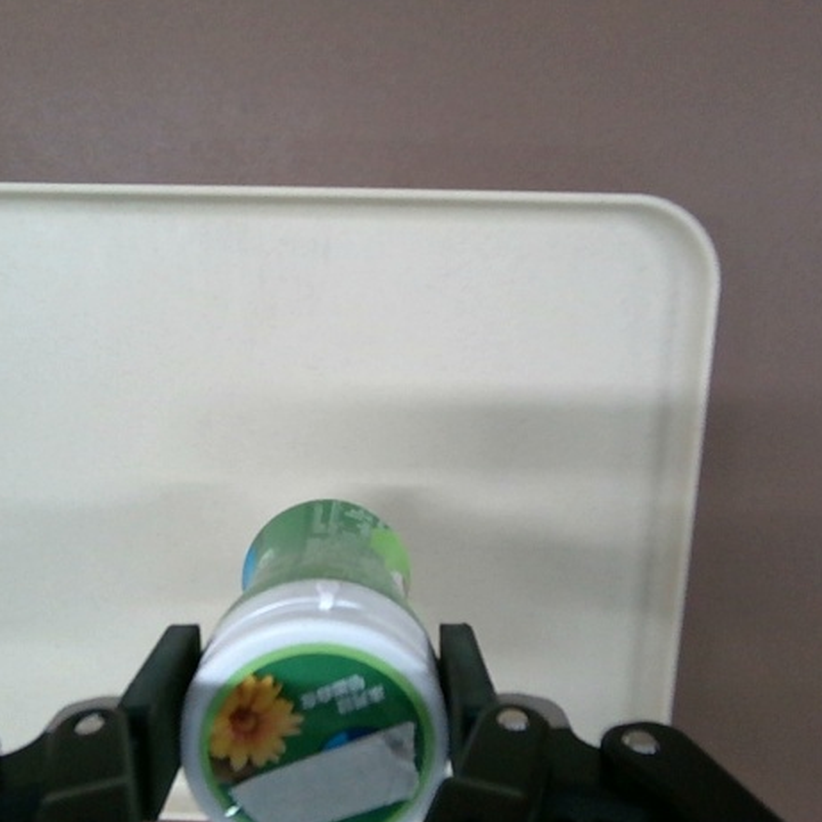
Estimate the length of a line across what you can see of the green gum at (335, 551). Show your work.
Actual size ≈ 4.5 cm
Opposite edges: (252, 544), (406, 558)
Size in pixels = √((406 - 252)² + (558 - 544)²) = 155 px
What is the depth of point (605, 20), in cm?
25.2
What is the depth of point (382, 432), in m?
0.279
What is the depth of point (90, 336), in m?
0.273
